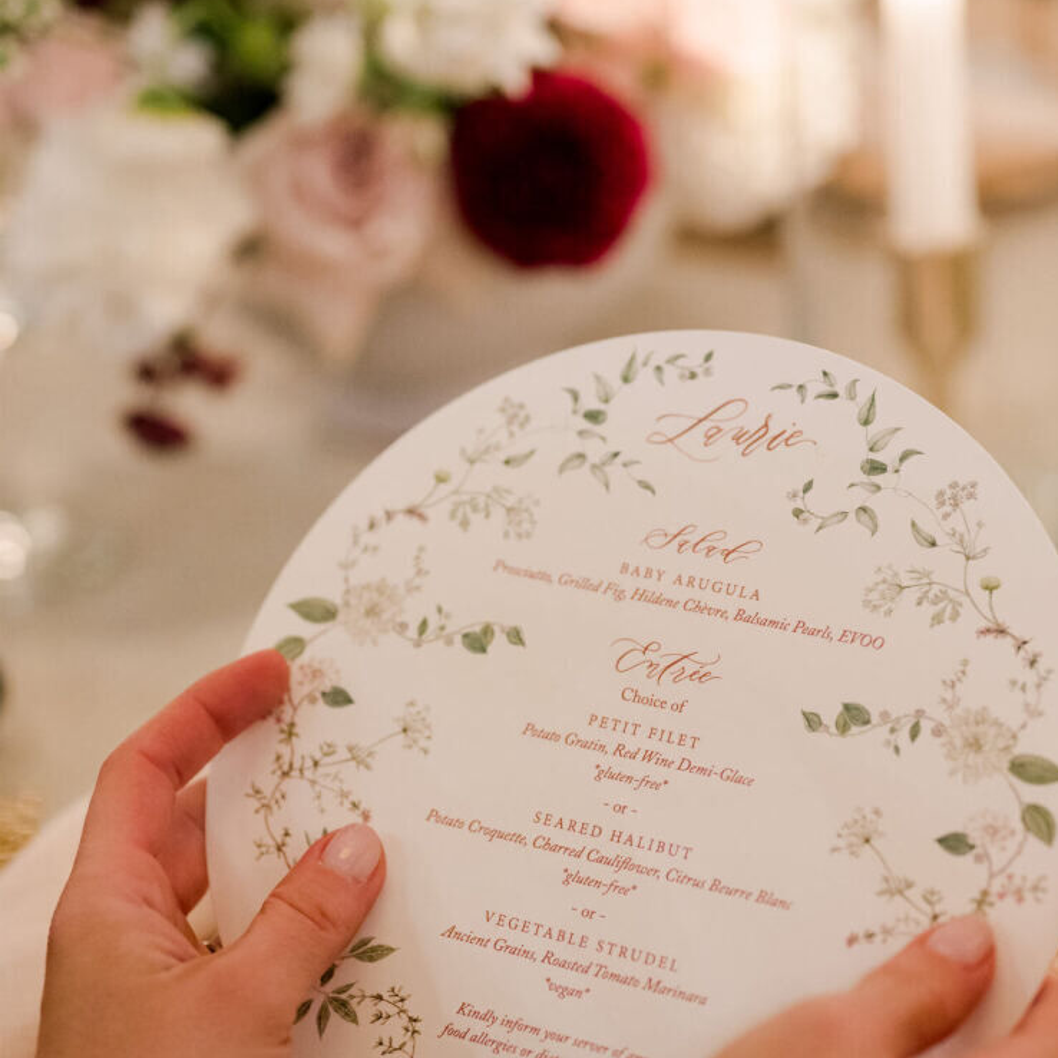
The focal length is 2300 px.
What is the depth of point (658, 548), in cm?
53.8
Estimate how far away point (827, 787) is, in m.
0.510
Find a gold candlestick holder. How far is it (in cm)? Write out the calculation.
Pixel: (938, 314)
Edges: (938, 253), (942, 410)
Size in pixels = √((942 − 938)² + (410 − 253)²) = 157 px
Physical size ≈ 6.2 cm
Distance = focal length × physical size ÷ size in pixels = 2300 × 6.2 ÷ 157 = 90.8 cm
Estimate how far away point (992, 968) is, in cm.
49.0
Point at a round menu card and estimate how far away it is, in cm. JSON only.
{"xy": [655, 744], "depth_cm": 52.3}
